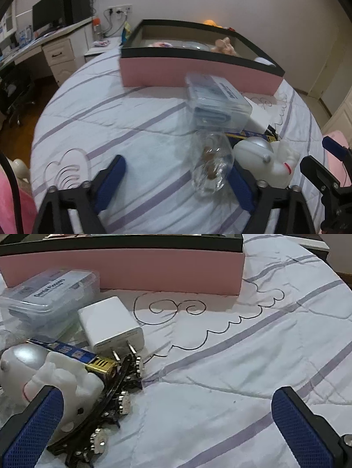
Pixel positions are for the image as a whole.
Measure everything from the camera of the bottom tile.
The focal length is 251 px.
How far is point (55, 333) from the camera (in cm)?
17.6
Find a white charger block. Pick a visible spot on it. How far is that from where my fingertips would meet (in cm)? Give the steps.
Where the fingertips would meet: pixel (166, 387), depth ≈ 12.9 cm
White charger block: pixel (110, 322), depth ≈ 18.3 cm
Forward = object depth − fingertip depth = 18.3 − 12.9 = 5.4 cm
Right of the fingertips ≈ -4.1 cm
Down from the fingertips ≈ -3.3 cm
Distance = √(forward² + right² + down²) = √(5.4² + (-4.1)² + (-3.3)²) = 7.5 cm
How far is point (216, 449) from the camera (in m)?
0.13
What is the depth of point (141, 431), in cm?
13.7
